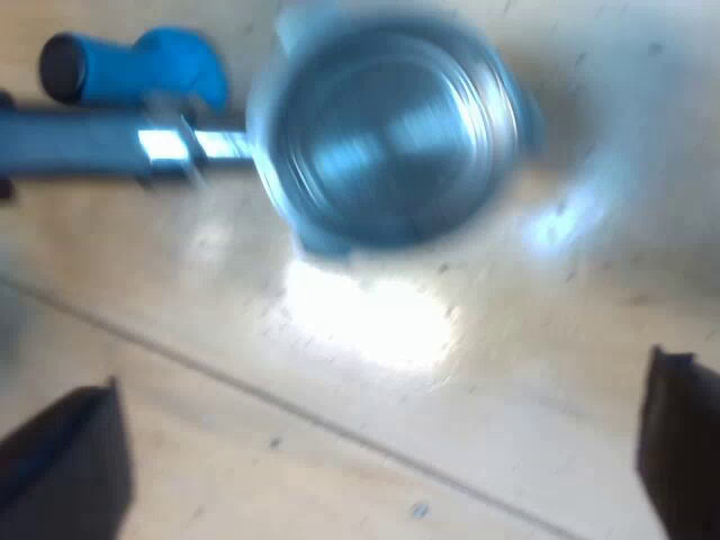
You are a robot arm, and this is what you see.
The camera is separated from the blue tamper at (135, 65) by 262 mm.
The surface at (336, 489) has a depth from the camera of 299 mm.
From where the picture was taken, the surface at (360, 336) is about 288 mm away.
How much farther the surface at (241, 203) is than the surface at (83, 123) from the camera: 95 mm.
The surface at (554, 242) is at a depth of 257 mm.
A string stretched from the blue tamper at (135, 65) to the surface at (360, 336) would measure 137 mm.
